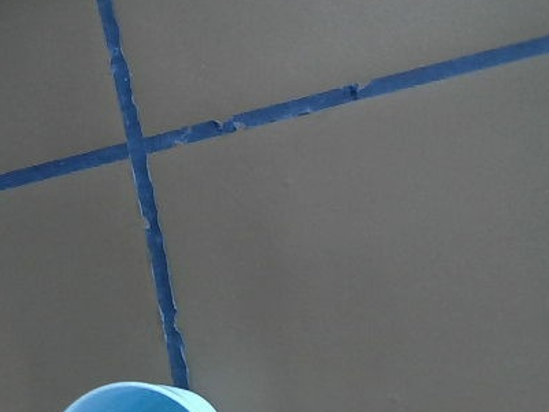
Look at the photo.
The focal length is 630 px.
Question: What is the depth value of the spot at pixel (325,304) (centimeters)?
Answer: 34.0

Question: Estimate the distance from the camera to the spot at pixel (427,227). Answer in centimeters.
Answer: 34.5

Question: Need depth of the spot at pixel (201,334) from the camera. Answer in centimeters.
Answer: 34.1

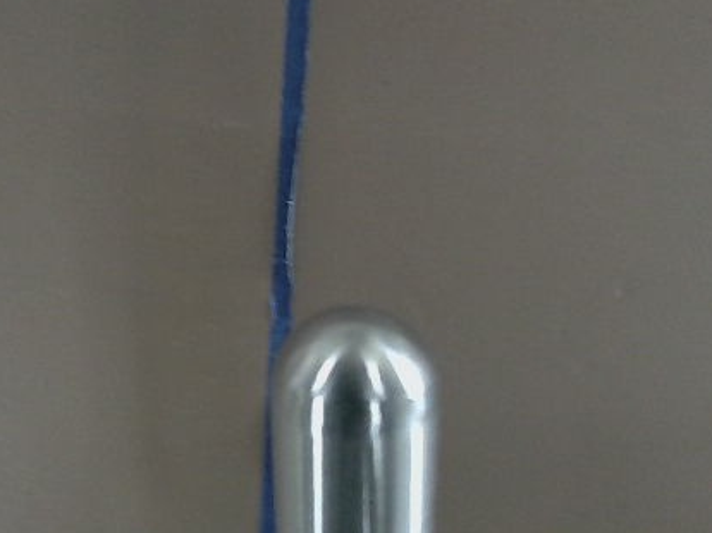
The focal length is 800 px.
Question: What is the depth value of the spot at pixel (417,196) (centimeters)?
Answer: 33.7

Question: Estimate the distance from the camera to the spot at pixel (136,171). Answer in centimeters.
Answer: 34.2

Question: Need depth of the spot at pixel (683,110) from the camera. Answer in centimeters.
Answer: 32.6

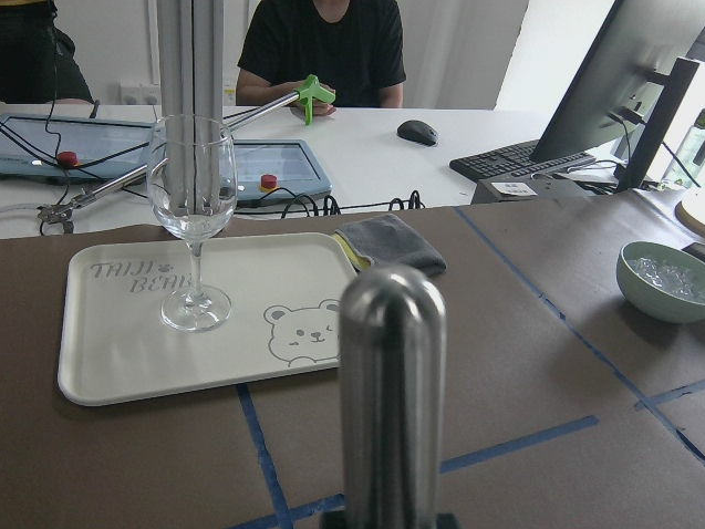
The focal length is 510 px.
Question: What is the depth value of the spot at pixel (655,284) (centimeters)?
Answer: 64.7

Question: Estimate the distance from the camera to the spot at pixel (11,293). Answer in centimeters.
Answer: 51.5

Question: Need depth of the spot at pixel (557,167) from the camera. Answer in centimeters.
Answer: 126.3

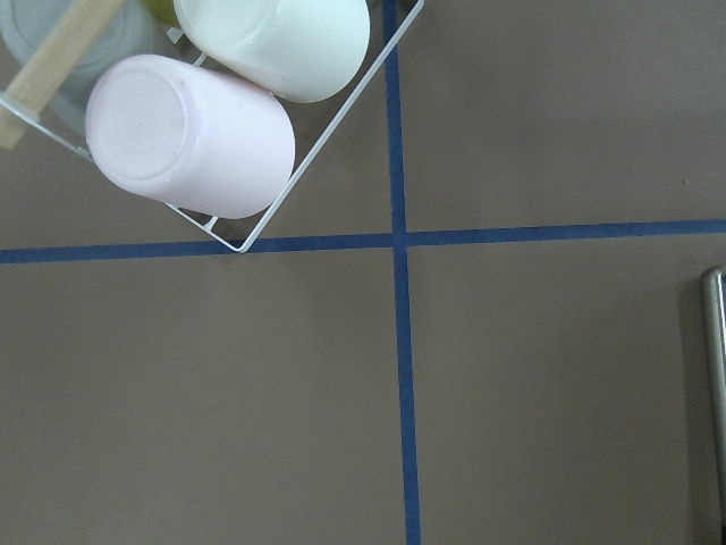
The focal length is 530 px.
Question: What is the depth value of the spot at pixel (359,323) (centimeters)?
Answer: 37.2

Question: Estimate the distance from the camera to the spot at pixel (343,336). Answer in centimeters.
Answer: 37.2

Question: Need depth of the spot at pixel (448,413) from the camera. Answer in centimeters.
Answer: 36.8

